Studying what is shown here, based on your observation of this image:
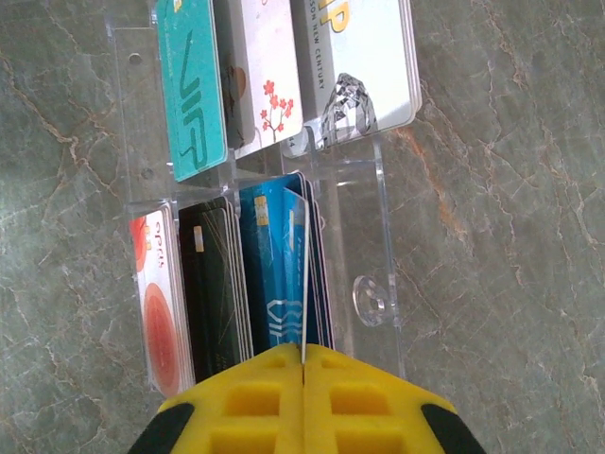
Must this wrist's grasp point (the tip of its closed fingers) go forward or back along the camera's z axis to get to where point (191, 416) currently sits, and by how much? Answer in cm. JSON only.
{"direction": "back", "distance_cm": 3.4}

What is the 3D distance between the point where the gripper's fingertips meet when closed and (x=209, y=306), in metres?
0.07

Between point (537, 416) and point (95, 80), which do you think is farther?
point (537, 416)

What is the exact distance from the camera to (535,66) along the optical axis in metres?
0.25

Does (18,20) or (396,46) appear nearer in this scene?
(396,46)

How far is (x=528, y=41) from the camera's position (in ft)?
0.82

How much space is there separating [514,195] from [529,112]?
5.8 cm

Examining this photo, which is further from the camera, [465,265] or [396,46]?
[465,265]

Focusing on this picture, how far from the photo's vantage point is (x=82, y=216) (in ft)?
0.63

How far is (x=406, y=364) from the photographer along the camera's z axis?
0.738 ft

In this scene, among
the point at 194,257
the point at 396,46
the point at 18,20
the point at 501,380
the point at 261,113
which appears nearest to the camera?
the point at 396,46

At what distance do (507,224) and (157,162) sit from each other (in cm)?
22.0

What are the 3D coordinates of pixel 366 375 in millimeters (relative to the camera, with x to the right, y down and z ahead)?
(12, 30, 73)

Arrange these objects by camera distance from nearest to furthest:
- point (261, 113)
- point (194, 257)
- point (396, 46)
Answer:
point (396, 46) → point (261, 113) → point (194, 257)

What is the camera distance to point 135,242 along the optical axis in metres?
0.19

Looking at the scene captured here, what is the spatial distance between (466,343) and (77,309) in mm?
227

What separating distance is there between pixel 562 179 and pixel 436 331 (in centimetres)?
13.9

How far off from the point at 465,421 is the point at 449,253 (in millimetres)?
107

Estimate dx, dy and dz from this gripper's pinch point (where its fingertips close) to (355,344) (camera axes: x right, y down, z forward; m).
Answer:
(0.029, 0.036, 0.125)

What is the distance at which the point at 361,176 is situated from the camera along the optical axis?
0.728 ft

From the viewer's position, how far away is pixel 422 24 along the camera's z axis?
0.23 meters

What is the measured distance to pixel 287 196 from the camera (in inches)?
4.91

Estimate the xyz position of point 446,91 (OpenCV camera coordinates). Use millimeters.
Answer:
(90, -85, 236)

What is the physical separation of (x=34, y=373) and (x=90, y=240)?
0.234 ft

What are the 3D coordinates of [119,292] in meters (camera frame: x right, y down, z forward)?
(-0.099, 0.036, 0.194)

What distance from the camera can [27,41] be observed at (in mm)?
189

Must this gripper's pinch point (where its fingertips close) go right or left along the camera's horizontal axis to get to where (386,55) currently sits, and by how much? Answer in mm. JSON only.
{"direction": "right", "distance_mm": 24}
